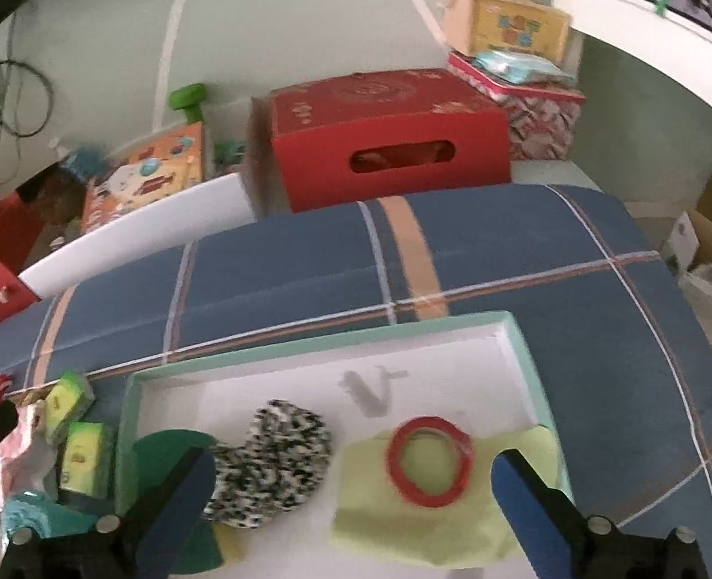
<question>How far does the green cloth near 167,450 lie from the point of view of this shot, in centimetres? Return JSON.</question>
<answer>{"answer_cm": 18.0}</answer>
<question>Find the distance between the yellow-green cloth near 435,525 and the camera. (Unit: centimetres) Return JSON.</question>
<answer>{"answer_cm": 17.0}</answer>
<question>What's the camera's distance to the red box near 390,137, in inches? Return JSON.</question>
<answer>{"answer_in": 17.4}</answer>
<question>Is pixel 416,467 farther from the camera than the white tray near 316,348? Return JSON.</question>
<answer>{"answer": false}</answer>
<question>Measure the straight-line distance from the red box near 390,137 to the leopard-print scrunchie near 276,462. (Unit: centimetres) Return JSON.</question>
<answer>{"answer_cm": 41.3}</answer>
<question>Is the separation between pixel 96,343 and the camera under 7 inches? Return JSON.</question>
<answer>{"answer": false}</answer>
